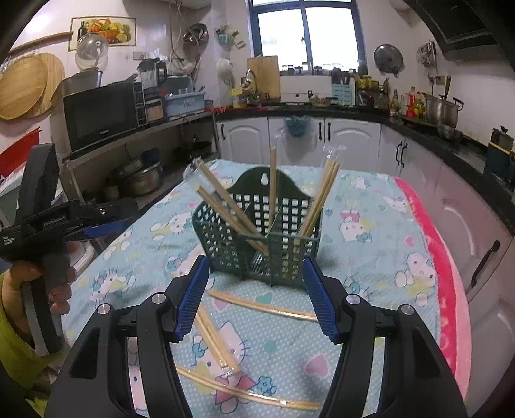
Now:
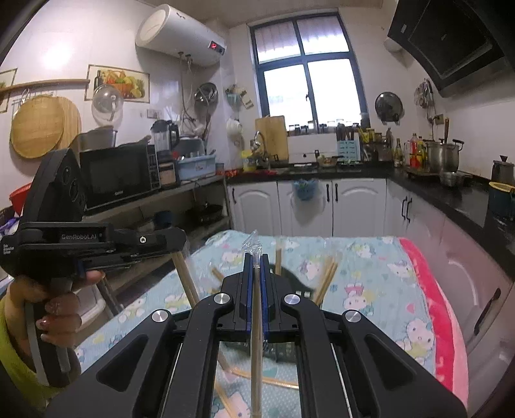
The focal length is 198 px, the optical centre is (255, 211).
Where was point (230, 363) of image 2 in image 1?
[220, 289]
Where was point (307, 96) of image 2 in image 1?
[303, 39]
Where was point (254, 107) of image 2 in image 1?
[246, 47]
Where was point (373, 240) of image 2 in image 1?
[367, 175]
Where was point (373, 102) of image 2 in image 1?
[372, 52]
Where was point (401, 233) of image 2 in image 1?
[395, 175]
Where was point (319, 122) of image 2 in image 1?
[314, 64]
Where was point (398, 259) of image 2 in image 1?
[394, 195]
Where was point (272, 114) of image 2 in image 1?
[265, 54]
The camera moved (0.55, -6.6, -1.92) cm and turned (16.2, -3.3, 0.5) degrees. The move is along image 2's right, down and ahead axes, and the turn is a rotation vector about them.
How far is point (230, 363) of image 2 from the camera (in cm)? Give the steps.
In image 1: (220, 289)
Lens distortion: too large to triangulate
Depth by eye ≈ 27.2 cm
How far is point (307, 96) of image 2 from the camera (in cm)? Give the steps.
In image 1: (303, 39)
Lens distortion: too large to triangulate
Depth by eye ≈ 180.1 cm
